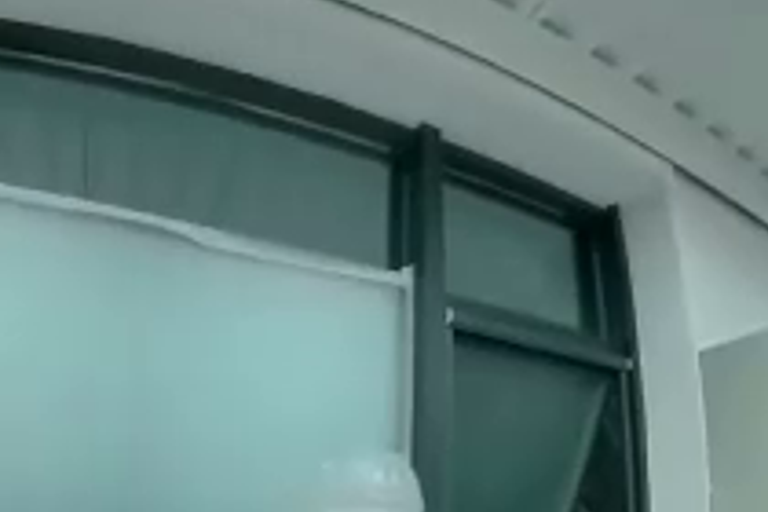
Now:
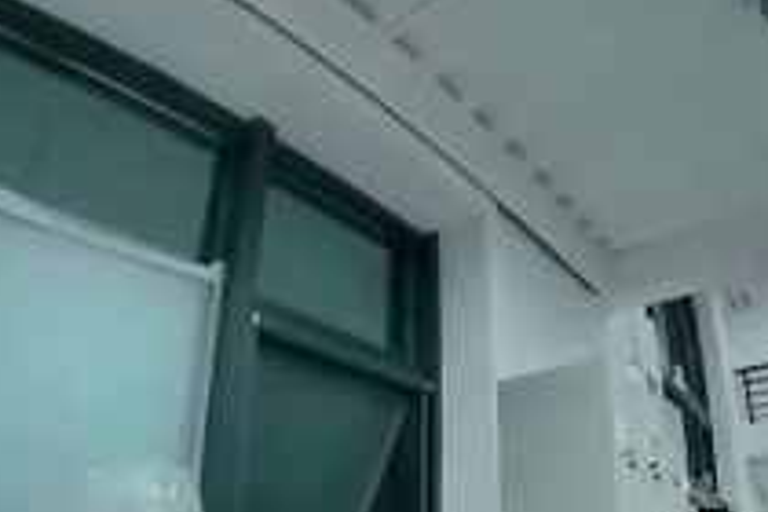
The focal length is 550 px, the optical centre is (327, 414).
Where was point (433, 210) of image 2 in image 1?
[610, 184]
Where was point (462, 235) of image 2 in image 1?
[644, 206]
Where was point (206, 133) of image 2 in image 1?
[377, 147]
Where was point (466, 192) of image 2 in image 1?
[641, 160]
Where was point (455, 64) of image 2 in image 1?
[605, 36]
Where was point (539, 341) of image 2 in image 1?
[737, 305]
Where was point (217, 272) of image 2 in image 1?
[407, 276]
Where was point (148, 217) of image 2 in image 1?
[334, 233]
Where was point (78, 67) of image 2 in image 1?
[253, 108]
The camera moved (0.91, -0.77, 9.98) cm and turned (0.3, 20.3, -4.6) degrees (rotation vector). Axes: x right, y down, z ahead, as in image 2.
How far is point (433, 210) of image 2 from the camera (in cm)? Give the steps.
Match in image 1: (610, 184)
Lens distortion: too large to triangulate
Depth by eye ≈ 220.6 cm
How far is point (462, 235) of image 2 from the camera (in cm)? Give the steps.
Match in image 1: (644, 206)
Lens distortion: too large to triangulate
Depth by eye ≈ 226.8 cm
